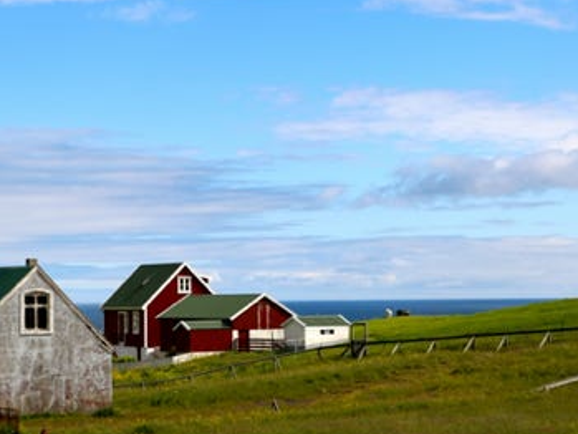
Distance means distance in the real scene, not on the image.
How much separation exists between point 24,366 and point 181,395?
28.7 ft

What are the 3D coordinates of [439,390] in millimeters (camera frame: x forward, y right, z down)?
(55378, 7189, 8257)

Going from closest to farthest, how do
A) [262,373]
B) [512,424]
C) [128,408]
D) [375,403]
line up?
1. [512,424]
2. [375,403]
3. [128,408]
4. [262,373]

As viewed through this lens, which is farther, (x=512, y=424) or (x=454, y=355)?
(x=454, y=355)

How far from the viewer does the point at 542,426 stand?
38698 millimetres

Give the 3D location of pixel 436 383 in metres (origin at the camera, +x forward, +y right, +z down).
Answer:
(57.06, 7.24, 8.18)

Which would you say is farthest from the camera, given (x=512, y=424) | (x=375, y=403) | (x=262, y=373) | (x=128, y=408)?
(x=262, y=373)

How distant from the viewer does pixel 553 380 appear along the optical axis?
53634mm

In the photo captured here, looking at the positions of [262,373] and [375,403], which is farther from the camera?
[262,373]

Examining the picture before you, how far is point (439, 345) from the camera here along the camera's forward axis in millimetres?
73581

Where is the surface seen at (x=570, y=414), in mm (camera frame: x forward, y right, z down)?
(42072, 10239, 7203)

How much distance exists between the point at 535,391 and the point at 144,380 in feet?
121

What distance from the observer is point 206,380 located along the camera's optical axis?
72061 millimetres

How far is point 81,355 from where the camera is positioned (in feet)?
194

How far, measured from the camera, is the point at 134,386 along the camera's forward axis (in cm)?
7653

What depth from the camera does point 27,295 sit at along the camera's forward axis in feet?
189

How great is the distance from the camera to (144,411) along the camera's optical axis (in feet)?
195

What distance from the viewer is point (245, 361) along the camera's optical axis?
80.0 meters

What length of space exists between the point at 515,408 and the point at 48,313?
24.8m

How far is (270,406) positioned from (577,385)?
1419cm

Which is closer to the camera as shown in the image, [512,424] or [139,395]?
[512,424]

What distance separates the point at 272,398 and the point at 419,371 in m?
8.45

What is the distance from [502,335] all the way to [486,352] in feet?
16.5
